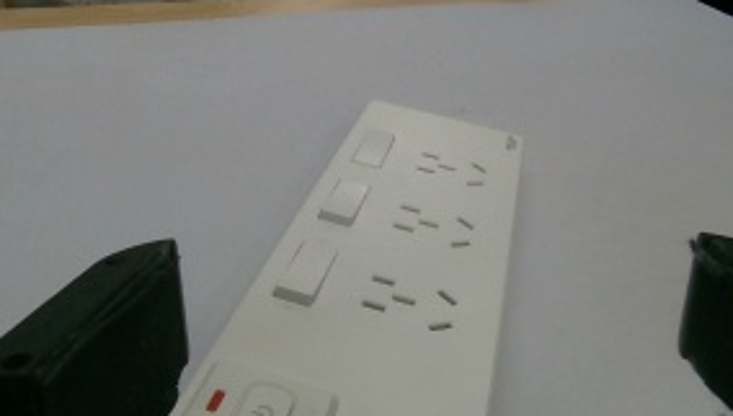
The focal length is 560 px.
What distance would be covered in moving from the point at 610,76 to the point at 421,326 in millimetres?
335

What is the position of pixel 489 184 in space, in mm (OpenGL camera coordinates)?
(56, 10, -256)

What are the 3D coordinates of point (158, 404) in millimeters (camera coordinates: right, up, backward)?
(-31, -29, -83)

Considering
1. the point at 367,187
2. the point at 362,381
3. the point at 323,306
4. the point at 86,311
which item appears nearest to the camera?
the point at 86,311

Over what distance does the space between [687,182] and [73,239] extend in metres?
0.326

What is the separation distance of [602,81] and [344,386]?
1.158ft

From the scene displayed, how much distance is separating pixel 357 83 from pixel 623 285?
210 millimetres

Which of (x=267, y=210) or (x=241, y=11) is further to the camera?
(x=241, y=11)

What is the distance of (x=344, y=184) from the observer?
0.783 feet

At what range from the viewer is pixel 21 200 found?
250 mm

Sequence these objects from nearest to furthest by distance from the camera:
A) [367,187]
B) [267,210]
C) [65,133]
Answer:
[367,187]
[267,210]
[65,133]

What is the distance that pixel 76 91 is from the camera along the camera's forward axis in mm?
325

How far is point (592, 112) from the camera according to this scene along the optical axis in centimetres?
38.1

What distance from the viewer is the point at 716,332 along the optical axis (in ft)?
0.273

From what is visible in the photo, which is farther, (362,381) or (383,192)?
(383,192)

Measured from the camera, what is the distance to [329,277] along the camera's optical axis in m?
0.198

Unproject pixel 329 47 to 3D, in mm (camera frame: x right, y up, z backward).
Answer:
(-27, 116, -413)

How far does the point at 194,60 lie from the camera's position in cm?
37.3

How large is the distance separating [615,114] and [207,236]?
0.287 meters

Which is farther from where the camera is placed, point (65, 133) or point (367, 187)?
point (65, 133)

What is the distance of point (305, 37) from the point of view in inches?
16.62

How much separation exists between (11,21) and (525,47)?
40.2 cm

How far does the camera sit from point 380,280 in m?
0.200
